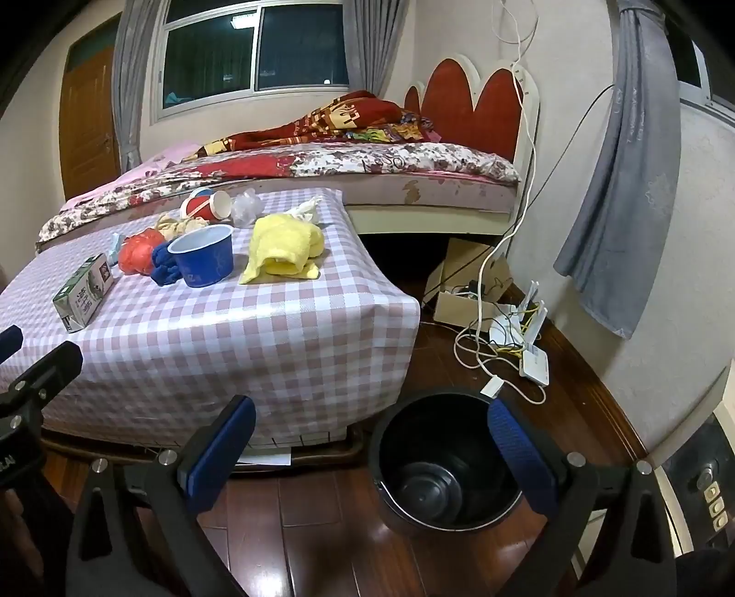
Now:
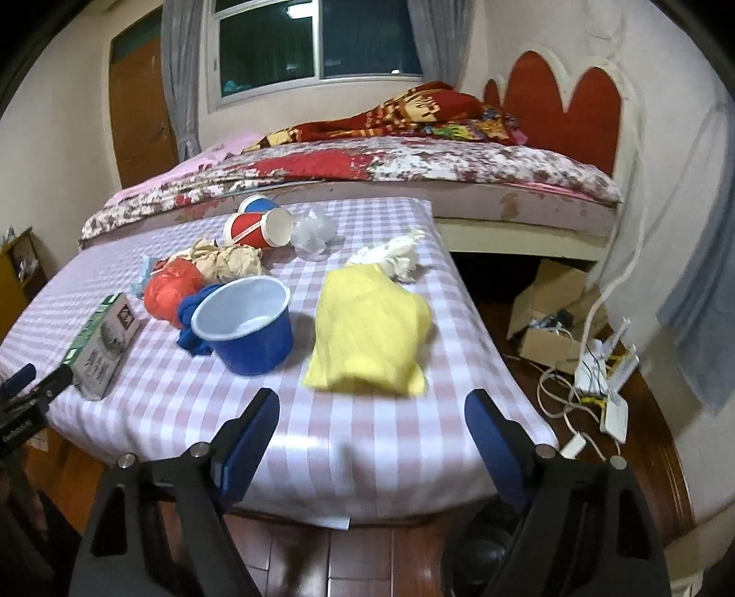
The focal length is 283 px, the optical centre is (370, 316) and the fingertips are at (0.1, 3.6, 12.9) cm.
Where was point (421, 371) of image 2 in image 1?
[316, 266]
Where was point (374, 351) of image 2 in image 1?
[283, 246]
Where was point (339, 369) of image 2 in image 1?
[263, 258]
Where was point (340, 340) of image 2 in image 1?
[263, 245]
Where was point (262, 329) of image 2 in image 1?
[215, 244]
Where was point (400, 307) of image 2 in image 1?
[300, 227]
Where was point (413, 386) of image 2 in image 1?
[310, 274]
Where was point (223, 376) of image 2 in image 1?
[186, 290]
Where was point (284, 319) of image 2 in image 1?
[229, 246]
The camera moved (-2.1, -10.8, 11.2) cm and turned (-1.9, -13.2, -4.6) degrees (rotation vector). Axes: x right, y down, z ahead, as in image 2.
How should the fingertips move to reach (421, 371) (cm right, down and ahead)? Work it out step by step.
In image 1: (316, 266)
Lens distortion: small
Without the rotation = (316, 266) rotated by (1.9, 13.2, 4.6) degrees = (386, 256)
Shift in y = 256 - 371 = -115 px
Pixels from centre = 256 - 316 = -60 px
Depth = (focal length * move down - pixels from centre * move ahead) / shift = (283 * (-10.8) - (-60) * 11.2) / (-115) = (-3056.4 - (-672)) / (-115) = -2384.4 / (-115) = 20.7 cm
Right of the camera ≈ 3.8 cm
Down from the camera ≈ 4.2 cm
From the fingertips = (right, down, depth) - fingertips = (3.8, 4.2, 20.7) - (0.1, 3.6, 12.9) = (3.7, 0.6, 7.8) cm
Between the fingers? no
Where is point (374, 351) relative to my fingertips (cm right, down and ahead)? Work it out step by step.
In image 1: (283, 246)
Lens distortion: small
Without the rotation = (283, 246) rotated by (1.9, 13.2, 4.6) degrees = (356, 235)
Shift in y = 235 - 351 = -116 px
Pixels from centre = 235 - 316 = -81 px
Depth = (focal length * move down - pixels from centre * move ahead) / shift = (283 * (-10.8) - (-81) * 11.2) / (-116) = (-3056.4 - (-907.2)) / (-116) = -2149.2 / (-116) = 18.5 cm
Right of the camera = (x - centre x) * depth / focal length = (374 - 370) * 18.5 / 283 = 0.3 cm
Down from the camera = (y - centre y) * depth / focal length = (351 - 316) * 18.5 / 283 = 2.3 cm
From the fingertips = (right, down, depth) - fingertips = (0.3, 2.3, 18.5) - (0.1, 3.6, 12.9) = (0.2, -1.3, 5.6) cm
Between the fingers? no
